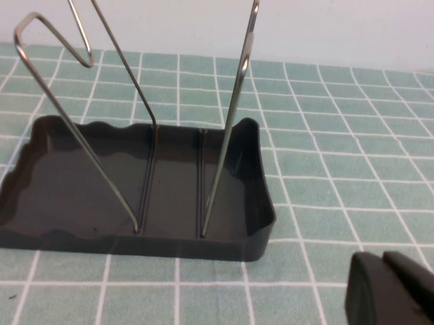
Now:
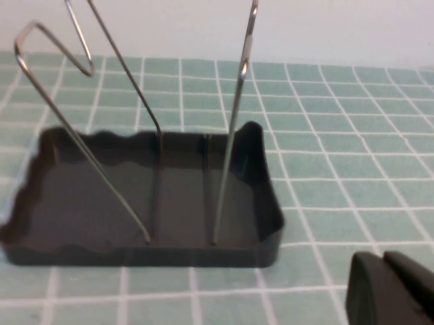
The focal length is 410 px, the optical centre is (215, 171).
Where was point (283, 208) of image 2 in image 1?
[275, 204]
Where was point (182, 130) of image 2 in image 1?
[178, 124]
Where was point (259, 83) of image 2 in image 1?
[257, 81]
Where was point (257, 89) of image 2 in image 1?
[254, 87]
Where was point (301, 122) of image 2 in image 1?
[297, 121]
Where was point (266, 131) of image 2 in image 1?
[262, 128]
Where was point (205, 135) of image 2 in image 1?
[200, 130]
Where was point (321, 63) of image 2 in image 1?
[320, 63]
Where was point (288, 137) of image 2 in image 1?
[282, 135]
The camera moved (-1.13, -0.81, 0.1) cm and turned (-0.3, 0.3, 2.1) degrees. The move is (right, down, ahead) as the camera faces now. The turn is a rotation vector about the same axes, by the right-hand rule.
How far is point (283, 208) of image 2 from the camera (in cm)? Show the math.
Match in image 1: (275, 204)
Lens distortion: small
Without the rotation = (275, 204) rotated by (0.3, -0.3, -2.1) degrees = (274, 200)
Parallax in x = 274 - 283 = -9 px, too small to triangulate
Depth ≈ 42.6 cm
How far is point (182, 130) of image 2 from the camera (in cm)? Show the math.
Match in image 1: (178, 124)
Lens distortion: small
Without the rotation = (178, 124) rotated by (0.3, -0.3, -2.1) degrees = (174, 123)
Parallax in x = 174 - 182 = -8 px, too small to triangulate
Depth ≈ 51.0 cm
